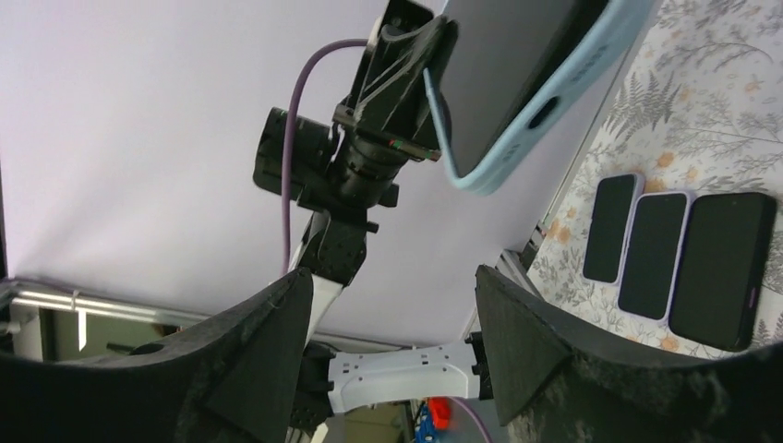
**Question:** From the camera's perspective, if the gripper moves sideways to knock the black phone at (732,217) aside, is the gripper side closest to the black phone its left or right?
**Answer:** right

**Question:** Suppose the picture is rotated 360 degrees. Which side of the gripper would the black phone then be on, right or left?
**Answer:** right

